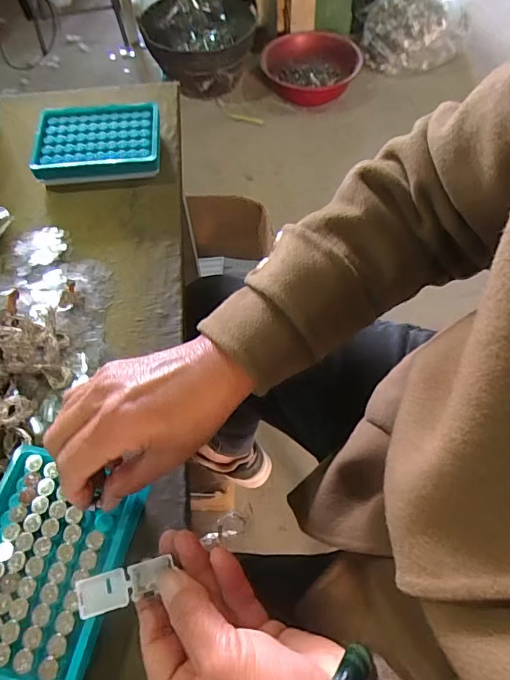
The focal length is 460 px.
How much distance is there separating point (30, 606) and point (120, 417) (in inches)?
5.13

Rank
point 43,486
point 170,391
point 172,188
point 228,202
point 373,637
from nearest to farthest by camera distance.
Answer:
point 170,391
point 43,486
point 373,637
point 172,188
point 228,202

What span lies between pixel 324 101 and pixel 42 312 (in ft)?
5.096

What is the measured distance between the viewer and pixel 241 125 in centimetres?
161.8

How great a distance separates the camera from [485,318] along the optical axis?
0.187 meters

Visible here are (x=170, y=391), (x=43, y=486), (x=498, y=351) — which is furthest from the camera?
(x=43, y=486)

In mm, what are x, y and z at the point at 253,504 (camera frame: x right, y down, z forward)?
(-2, 349, 976)

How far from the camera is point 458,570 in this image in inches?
7.26

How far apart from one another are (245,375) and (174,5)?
1.902 meters

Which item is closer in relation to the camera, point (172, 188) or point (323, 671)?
point (323, 671)

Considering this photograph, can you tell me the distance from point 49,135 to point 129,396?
0.368 meters

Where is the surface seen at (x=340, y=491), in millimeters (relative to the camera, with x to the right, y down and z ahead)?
(72, 127, 387)

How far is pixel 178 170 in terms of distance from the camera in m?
0.497

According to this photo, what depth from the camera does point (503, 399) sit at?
0.177 meters

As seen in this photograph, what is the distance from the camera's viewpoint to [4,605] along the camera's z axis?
27.3cm

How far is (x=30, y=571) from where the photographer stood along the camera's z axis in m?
0.282

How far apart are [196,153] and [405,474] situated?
1373 mm

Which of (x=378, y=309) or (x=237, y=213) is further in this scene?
(x=237, y=213)

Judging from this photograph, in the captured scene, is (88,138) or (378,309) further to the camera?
(88,138)

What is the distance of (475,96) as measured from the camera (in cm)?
26.2

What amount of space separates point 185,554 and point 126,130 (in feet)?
1.398

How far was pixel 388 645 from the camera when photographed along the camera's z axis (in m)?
0.366

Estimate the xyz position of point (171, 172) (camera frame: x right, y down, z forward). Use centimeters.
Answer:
(-8.9, -17.8, 49.1)
